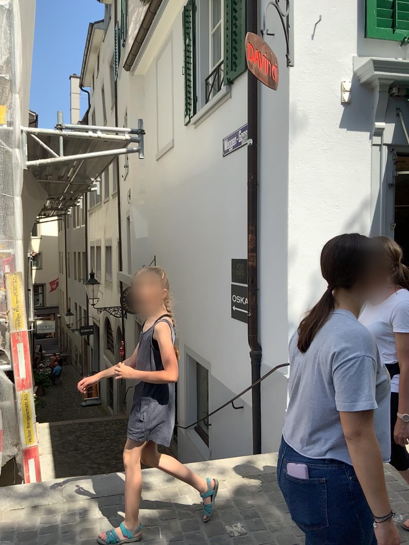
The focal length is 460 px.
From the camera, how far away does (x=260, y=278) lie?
4.49m

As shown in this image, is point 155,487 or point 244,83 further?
point 244,83

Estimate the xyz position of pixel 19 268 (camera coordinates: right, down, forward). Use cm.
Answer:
(-156, -2, 382)

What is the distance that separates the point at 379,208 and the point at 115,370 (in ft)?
9.65

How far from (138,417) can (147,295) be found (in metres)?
0.63

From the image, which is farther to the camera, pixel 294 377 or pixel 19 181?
pixel 19 181

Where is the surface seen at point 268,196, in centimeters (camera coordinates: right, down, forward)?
(60, -71, 430)

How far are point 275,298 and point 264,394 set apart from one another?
979 mm

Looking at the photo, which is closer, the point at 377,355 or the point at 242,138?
the point at 377,355

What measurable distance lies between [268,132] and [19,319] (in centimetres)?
277

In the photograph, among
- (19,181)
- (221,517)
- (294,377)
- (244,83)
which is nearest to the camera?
(294,377)

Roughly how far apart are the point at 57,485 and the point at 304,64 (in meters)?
3.83

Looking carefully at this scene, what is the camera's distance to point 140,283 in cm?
233

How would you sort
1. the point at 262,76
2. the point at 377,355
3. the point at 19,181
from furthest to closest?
1. the point at 262,76
2. the point at 19,181
3. the point at 377,355

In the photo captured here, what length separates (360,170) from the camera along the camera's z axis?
416 cm

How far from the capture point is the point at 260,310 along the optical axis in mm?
4512

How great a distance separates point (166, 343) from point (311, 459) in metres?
1.09

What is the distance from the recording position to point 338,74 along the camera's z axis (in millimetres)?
4074

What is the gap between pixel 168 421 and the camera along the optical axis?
7.72ft

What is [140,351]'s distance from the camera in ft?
7.73

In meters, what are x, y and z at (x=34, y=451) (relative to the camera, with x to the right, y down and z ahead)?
(-1.47, 1.55, 3.91)

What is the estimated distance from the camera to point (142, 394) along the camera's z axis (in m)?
2.33

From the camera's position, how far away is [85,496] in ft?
9.05
